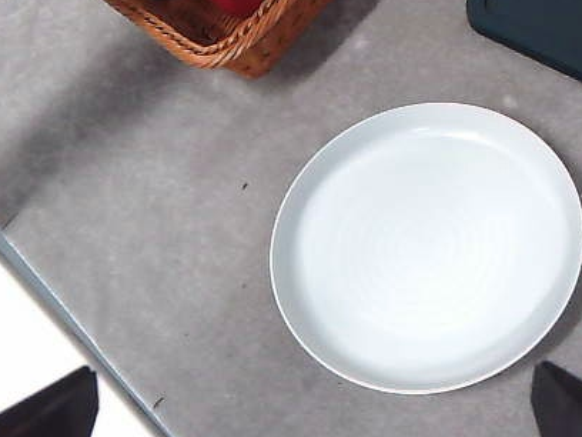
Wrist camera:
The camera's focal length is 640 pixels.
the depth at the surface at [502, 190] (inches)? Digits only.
15.1
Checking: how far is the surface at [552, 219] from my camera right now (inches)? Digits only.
14.2
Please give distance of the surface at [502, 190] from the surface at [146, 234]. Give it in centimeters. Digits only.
25.5
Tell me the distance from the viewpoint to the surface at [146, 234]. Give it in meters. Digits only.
0.479
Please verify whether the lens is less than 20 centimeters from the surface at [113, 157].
No.
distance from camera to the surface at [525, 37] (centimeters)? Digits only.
41.8
